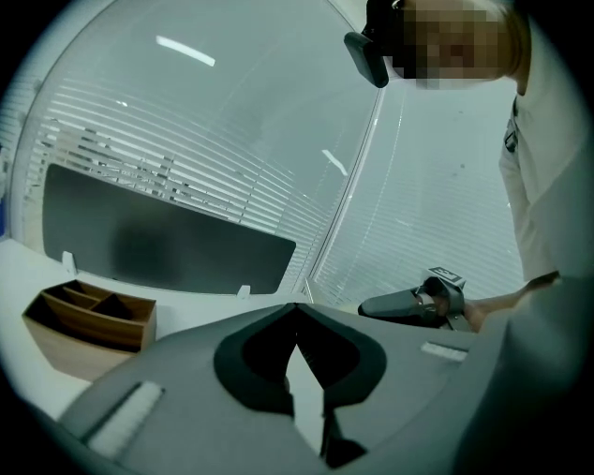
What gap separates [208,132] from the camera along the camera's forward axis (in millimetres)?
274

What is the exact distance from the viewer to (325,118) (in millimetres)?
471

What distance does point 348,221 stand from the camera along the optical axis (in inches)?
26.82

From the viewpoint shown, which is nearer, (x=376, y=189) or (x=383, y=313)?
(x=383, y=313)

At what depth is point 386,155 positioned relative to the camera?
0.584 metres

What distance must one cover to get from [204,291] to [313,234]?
19.21 inches

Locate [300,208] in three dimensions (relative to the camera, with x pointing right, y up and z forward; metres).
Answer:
(0.013, 0.116, 0.557)

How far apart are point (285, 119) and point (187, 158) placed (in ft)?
1.062

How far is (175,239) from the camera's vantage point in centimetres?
28.1

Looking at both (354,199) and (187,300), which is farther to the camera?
(354,199)

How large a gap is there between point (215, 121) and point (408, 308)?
536 mm

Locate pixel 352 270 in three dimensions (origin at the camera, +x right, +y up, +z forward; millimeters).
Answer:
(253, -150, 611)

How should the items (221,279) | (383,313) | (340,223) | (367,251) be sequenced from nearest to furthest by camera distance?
(383,313), (221,279), (367,251), (340,223)

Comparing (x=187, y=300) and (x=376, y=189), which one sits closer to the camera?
(x=187, y=300)

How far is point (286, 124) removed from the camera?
15.43 inches

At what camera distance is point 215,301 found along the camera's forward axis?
0.362 meters

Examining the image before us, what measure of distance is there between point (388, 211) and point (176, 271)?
78.2cm

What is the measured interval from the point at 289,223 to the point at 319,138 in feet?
1.204

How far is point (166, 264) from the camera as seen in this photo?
0.278m

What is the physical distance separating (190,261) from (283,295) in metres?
0.370

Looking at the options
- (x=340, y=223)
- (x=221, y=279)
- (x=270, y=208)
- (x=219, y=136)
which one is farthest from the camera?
(x=340, y=223)

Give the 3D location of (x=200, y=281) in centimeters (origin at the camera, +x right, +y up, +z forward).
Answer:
(-27.5, -12.7, 35.1)

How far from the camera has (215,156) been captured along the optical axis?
307 mm
